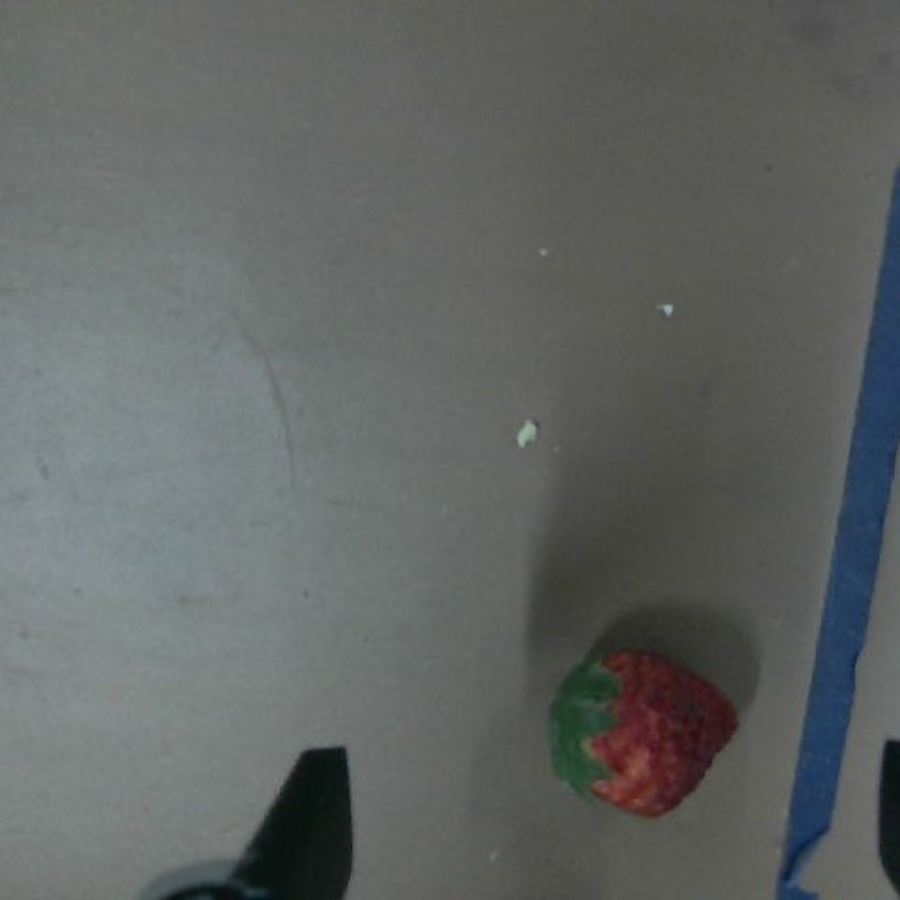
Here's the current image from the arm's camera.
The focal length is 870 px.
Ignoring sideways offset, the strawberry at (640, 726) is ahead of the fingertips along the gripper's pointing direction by 0.6 cm.
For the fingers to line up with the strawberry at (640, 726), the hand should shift 0.6 cm right.
